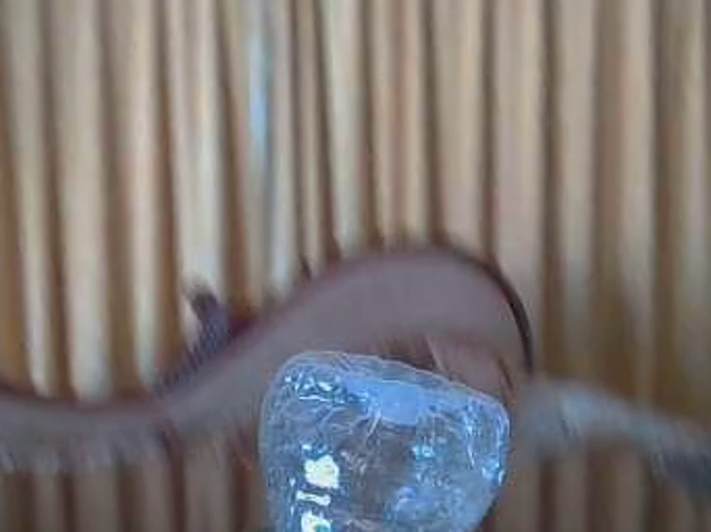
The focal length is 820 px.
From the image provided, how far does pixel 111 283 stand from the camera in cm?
245.6

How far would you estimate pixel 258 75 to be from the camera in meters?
2.514

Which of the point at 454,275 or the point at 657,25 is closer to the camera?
the point at 454,275

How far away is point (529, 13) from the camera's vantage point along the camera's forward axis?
2.636 m

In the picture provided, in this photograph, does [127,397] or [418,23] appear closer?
[127,397]

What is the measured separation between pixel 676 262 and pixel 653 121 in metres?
0.450

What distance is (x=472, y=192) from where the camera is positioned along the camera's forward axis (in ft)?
8.598

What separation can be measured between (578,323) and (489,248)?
1.248ft

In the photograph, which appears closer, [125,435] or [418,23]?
[125,435]

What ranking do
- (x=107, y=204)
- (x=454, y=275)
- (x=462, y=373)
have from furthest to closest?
1. (x=107, y=204)
2. (x=454, y=275)
3. (x=462, y=373)

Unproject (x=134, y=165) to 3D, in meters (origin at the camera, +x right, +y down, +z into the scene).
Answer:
(-0.673, -0.303, 2.477)

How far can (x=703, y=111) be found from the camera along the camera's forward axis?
8.841 feet

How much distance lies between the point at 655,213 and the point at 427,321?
3.610ft

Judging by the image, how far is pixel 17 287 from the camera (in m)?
2.448

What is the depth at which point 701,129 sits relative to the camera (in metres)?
2.693

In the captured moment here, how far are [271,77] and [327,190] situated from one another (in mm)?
375

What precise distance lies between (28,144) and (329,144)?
0.913 metres

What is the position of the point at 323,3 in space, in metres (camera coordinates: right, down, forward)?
(-0.103, -0.794, 2.573)

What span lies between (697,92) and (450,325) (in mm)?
1336

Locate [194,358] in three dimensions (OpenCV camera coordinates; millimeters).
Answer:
(-393, 226, 1953)

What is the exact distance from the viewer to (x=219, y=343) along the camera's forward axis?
197.7 centimetres

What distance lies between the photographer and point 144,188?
247.7cm

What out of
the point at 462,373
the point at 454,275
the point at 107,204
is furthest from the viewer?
the point at 107,204
